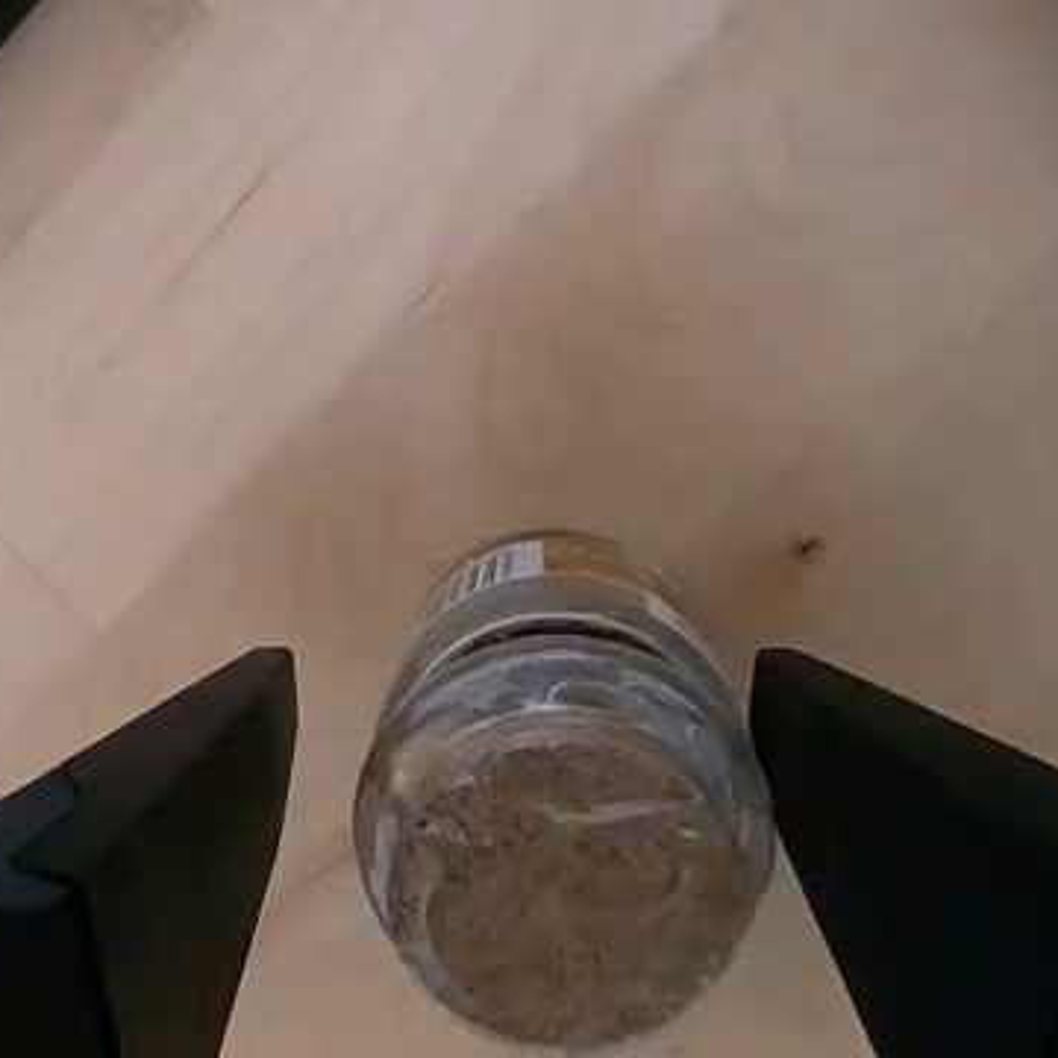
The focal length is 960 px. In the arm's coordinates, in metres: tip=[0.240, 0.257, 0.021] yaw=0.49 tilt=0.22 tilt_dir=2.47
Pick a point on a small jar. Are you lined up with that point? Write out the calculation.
Small jar: at (565, 792)
Spot straight below the gripper: (521, 703)
Gap right in the image ≈ 0.003 m
Gap up in the image ≈ 0.002 m
Image right, in the arm's axes = (cos(yaw), sin(yaw)) = (cos(0.49), sin(0.49)) = (0.882, 0.471)
Image up, in the arm's axes = (-sin(yaw), cos(yaw)) = (-0.471, 0.882)
Move = gap right × image right + gap up × image up = 0.003 × (0.882, 0.471) + 0.002 × (-0.471, 0.882) = (0.002, 0.003) m
Target = tip + move = (0.240, 0.257) + (0.002, 0.003) = (0.242, 0.260) m
Distance to move = √(0.002² + 0.003²) = 0.004 m
Lined up (within 0.02 m)? 0.004 < 0.02, so yes
